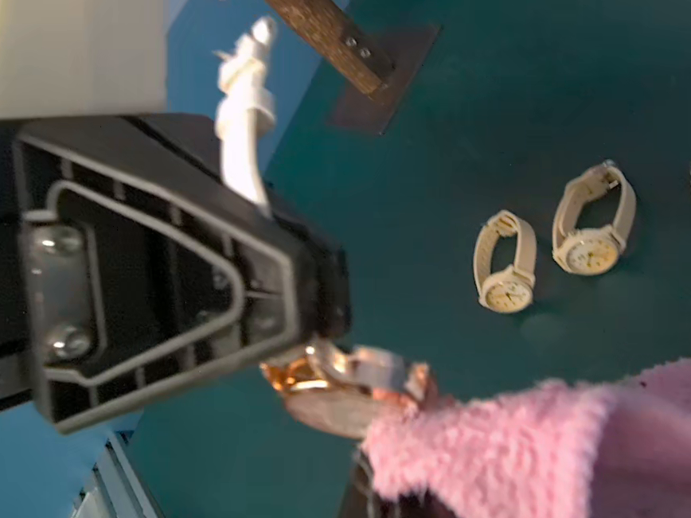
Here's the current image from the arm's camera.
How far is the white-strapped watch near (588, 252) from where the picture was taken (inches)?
Looks like 12.9 in.

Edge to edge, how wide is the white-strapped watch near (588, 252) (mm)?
50 mm wide.

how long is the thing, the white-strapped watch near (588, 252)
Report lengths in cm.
It's 7.6 cm long.

